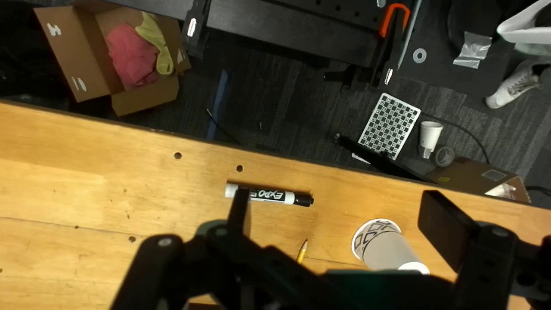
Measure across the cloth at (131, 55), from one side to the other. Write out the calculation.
Real size ≈ 14.4 cm
Opposite edges: (113, 63), (154, 46)
Size in pixels = √((154 - 113)² + (63 - 46)²) = 44 px
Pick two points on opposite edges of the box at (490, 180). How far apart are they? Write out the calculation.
Real size ≈ 35.3 cm
Opposite edges: (436, 168), (525, 188)
Size in pixels = √((525 - 436)² + (188 - 168)²) = 91 px
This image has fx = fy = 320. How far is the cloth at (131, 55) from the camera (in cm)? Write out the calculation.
Depth = focal length · real size / size in pixels = 320 · 14.4 / 44 = 104.7 cm
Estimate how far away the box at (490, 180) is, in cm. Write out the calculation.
Depth = focal length · real size / size in pixels = 320 · 35.3 / 91 = 124.1 cm
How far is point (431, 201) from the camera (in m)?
0.148
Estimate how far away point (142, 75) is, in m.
1.067
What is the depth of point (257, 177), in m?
0.424
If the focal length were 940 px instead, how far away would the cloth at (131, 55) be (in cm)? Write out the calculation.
Depth = focal length · real size / size in pixels = 940 · 14.4 / 44 = 307.6 cm
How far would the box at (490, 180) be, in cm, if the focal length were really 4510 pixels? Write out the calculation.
Depth = focal length · real size / size in pixels = 4510 · 35.3 / 91 = 1749.5 cm
